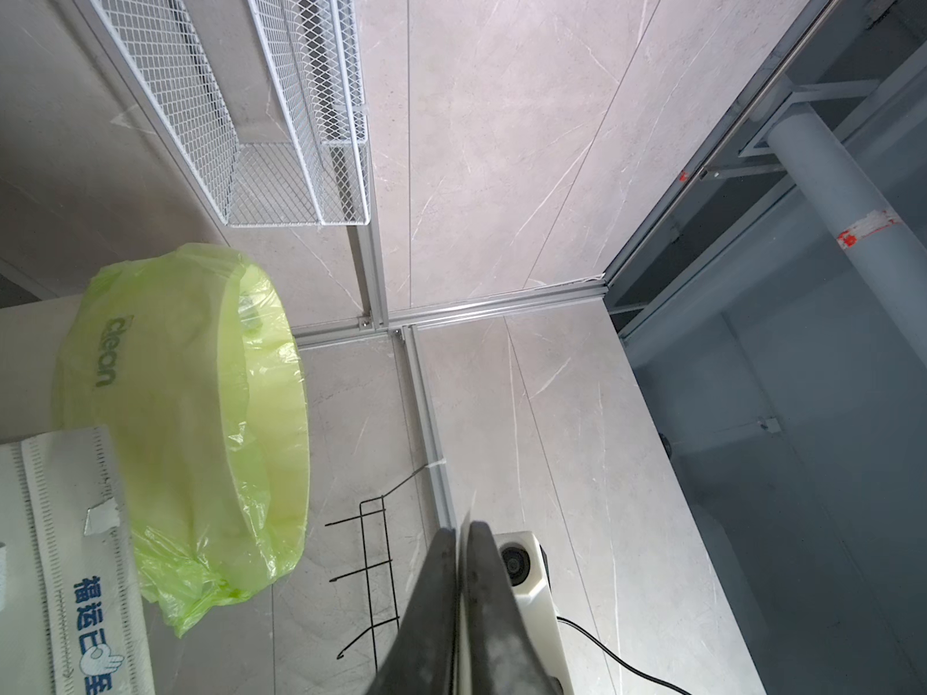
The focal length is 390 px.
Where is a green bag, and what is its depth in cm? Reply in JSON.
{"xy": [179, 360], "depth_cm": 25.3}
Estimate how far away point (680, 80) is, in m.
0.490
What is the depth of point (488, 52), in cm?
39.8
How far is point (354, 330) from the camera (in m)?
0.804
